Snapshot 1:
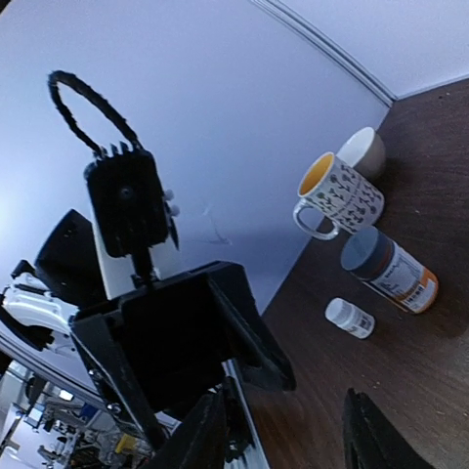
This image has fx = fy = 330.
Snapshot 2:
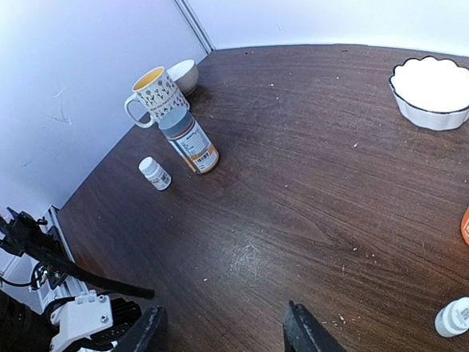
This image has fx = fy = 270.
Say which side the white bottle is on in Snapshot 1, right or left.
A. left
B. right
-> B
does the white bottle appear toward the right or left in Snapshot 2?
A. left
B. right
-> A
